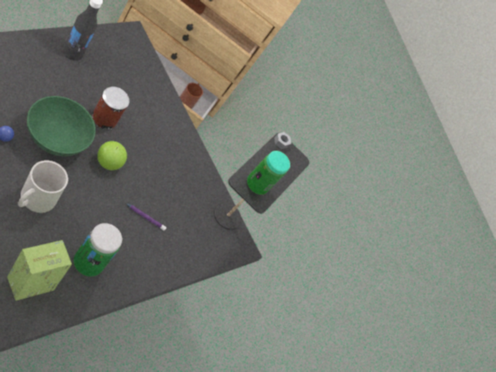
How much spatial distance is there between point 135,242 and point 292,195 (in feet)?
4.229

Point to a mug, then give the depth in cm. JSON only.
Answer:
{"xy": [46, 180], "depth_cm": 187.6}

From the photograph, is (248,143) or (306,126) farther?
(306,126)

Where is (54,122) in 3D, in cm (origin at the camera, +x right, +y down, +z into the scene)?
(-52.7, -17.4, 199.0)

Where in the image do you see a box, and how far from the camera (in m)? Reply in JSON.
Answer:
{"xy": [39, 270], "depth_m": 1.598}

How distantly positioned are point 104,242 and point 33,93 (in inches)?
21.73

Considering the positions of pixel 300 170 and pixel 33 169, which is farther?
pixel 300 170

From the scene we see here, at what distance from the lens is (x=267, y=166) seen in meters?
1.778

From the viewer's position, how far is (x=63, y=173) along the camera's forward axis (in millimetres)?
1816

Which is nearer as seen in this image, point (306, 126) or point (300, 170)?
point (300, 170)

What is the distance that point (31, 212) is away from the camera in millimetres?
1831

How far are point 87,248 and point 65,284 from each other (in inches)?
4.92

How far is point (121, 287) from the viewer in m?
1.845

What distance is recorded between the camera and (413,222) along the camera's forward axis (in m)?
3.388

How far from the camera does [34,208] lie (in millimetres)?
1826

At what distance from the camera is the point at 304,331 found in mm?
2795

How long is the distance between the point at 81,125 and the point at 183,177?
0.322 metres

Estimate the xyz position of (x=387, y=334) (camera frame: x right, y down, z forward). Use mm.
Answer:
(568, 606, 2980)

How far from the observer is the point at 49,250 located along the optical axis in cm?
163.2
